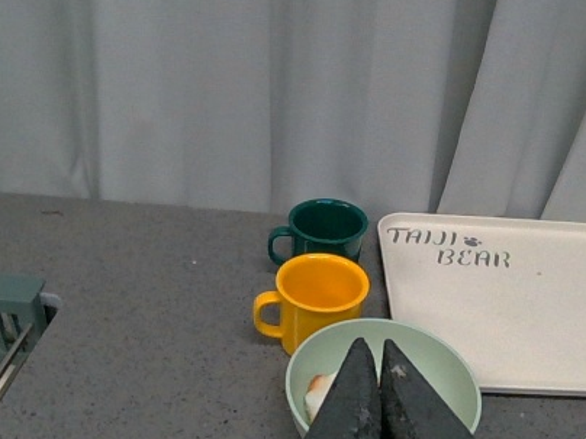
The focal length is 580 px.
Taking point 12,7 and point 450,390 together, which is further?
point 12,7

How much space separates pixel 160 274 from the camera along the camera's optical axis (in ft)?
1.937

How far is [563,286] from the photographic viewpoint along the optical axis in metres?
0.591

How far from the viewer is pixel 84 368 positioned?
47.3 cm

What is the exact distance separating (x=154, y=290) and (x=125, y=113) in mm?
215

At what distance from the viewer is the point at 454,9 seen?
0.564 m

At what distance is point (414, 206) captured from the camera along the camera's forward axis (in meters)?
0.681

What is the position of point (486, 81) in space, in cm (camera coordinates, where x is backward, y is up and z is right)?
(-58.5, 13.9, 19.6)

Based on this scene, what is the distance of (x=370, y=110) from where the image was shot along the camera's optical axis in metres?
0.619

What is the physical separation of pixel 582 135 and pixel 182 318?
455 millimetres

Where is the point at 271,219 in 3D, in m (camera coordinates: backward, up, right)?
(-0.694, -0.001, -0.024)

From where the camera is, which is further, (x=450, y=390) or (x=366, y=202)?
(x=366, y=202)

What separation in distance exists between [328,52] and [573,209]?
33.7cm

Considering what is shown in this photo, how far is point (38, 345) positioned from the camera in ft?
1.635

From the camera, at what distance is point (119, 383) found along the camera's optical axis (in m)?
0.460

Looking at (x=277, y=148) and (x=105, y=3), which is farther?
(x=277, y=148)

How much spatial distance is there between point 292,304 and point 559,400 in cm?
23.8

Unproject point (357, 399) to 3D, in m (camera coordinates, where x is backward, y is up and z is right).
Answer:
(-0.079, -0.025, 0.009)

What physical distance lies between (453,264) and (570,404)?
19.5 cm

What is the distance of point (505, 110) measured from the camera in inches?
23.76

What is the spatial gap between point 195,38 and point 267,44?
0.074m

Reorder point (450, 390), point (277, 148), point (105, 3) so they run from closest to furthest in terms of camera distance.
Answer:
point (450, 390)
point (105, 3)
point (277, 148)

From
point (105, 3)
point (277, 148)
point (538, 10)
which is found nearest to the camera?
point (538, 10)
